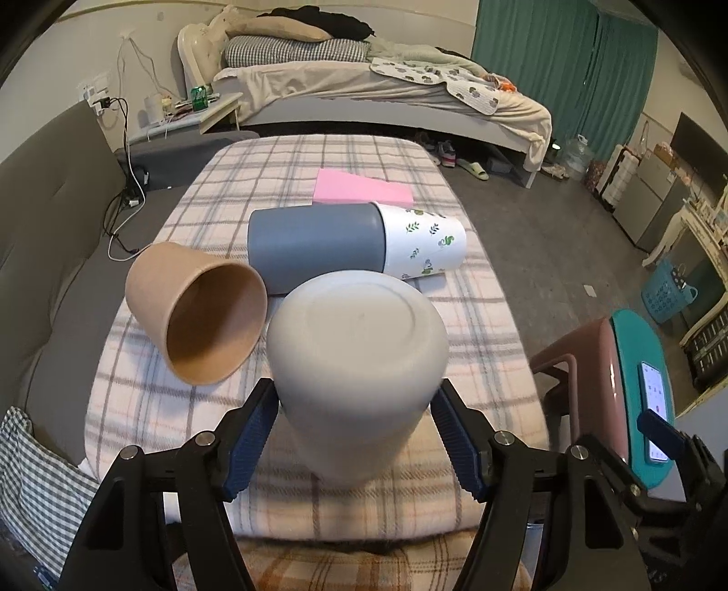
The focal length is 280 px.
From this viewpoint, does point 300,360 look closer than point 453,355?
Yes

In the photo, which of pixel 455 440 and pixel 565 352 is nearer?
pixel 455 440

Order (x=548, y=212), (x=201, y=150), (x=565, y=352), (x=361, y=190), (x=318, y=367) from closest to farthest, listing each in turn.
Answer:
(x=318, y=367) → (x=361, y=190) → (x=565, y=352) → (x=201, y=150) → (x=548, y=212)

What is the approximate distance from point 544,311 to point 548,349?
587 mm

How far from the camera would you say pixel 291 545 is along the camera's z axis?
0.448 feet

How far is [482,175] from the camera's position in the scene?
145.4 cm

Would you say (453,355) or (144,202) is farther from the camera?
(144,202)

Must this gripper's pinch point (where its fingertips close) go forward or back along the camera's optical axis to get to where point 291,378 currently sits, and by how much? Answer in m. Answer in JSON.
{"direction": "back", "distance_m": 0.048}

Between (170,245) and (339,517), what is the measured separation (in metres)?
0.22

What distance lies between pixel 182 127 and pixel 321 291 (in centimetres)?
114.2

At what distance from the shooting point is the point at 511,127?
1.16 m

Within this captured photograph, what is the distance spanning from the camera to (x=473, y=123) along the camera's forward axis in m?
1.19

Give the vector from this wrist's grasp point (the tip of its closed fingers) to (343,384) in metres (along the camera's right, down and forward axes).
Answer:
(-0.002, -0.014, -0.053)

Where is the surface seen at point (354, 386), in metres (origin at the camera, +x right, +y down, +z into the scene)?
(0.000, 0.021, 0.077)

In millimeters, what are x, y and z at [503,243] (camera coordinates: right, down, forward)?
(680, -309, 1115)

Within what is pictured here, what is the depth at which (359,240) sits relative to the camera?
196 millimetres

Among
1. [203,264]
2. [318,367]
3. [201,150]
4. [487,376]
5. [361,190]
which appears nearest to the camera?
[318,367]

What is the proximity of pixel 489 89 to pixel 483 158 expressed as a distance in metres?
0.60

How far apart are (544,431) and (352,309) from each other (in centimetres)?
20.2

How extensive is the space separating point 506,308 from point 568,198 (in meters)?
2.21

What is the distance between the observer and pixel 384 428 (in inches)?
3.40

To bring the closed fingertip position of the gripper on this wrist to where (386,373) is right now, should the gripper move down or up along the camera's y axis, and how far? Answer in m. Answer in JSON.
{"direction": "up", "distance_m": 0.017}

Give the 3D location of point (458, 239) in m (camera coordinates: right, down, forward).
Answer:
(0.090, -0.062, 0.223)

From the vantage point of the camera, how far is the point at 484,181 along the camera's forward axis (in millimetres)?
1458

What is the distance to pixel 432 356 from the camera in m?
0.09

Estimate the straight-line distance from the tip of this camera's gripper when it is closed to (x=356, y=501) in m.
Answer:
0.09

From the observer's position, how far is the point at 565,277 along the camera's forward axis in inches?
40.65
